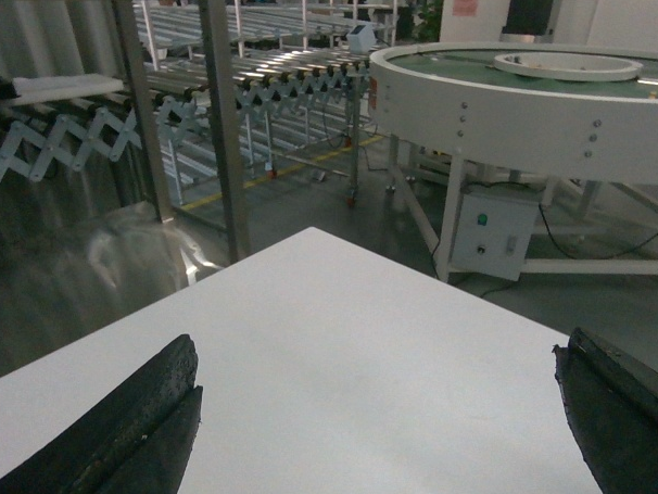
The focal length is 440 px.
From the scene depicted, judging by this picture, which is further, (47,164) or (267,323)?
(47,164)

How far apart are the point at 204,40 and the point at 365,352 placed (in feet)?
2.173

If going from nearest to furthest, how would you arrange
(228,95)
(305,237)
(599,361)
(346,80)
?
(599,361) < (305,237) < (228,95) < (346,80)

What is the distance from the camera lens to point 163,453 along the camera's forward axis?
8.7 centimetres

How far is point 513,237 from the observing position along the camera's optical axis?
1.578 meters

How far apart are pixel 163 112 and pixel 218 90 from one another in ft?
2.008

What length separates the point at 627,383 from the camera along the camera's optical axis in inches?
3.17

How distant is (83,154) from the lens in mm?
1222

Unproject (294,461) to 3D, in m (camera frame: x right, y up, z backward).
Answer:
(-0.028, -0.177, -0.359)

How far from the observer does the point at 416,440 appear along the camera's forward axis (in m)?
0.373

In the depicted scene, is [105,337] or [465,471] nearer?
[465,471]

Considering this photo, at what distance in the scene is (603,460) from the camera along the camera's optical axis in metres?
0.085

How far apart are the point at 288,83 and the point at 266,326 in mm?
1678

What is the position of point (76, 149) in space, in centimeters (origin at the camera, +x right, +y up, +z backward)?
(-70.5, 27.4, -125.2)

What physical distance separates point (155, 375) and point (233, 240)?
0.936 meters

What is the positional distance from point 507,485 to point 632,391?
1.023ft

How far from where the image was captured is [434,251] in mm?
1954

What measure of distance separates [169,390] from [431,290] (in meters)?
0.500

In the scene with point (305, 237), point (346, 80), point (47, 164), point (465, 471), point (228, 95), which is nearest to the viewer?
point (465, 471)

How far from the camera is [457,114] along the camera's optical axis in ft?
4.791

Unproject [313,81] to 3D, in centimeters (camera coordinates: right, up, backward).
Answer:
(-7.4, 78.6, -210.4)

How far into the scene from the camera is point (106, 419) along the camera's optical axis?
7.5 centimetres

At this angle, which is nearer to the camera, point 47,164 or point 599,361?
point 599,361
